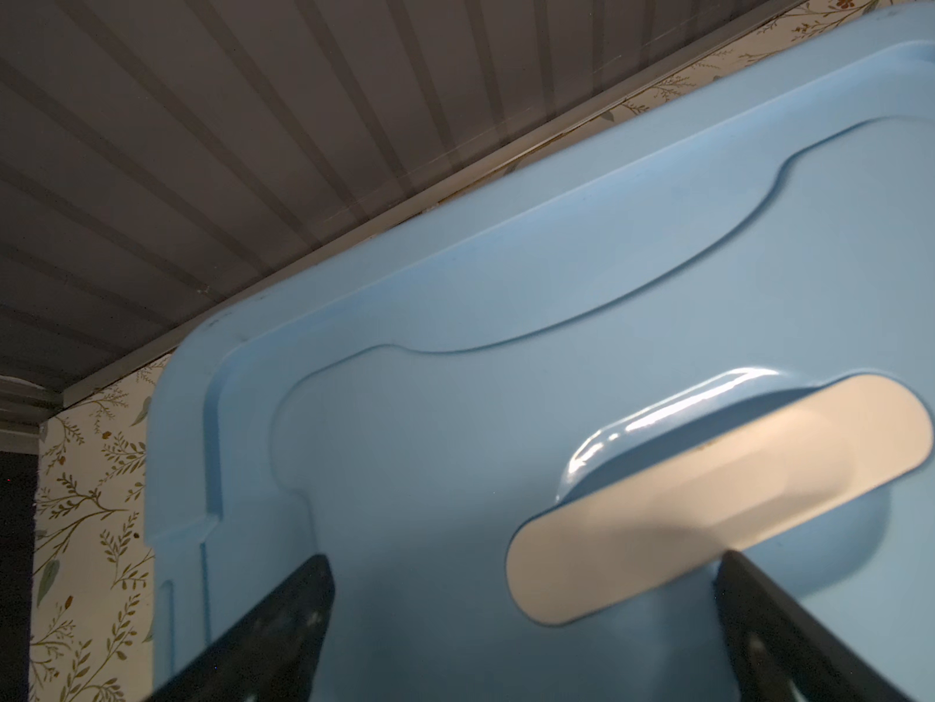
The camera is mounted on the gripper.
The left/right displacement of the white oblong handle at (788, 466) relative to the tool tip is 6.9 cm to the right.
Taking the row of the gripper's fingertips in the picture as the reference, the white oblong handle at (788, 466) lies above it.
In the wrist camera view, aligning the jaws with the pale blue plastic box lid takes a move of 9.8 cm to the right and 6.7 cm up.
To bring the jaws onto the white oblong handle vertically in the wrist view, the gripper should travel 1.8 cm up.
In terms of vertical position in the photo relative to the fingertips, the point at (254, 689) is further down.
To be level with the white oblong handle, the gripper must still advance 1.6 cm.
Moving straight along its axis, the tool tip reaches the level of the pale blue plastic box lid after 6.4 cm.
